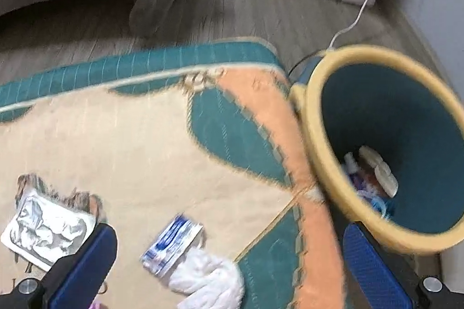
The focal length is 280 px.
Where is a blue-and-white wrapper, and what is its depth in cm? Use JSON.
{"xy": [172, 242], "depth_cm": 21.7}
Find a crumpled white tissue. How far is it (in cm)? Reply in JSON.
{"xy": [211, 285], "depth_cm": 19.4}
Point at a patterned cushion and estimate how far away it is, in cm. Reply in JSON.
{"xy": [151, 134], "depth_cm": 28.1}
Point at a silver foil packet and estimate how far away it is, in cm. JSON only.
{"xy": [48, 228], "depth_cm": 21.7}
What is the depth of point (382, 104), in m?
0.37
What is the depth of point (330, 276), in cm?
21.3
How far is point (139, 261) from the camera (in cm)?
22.1
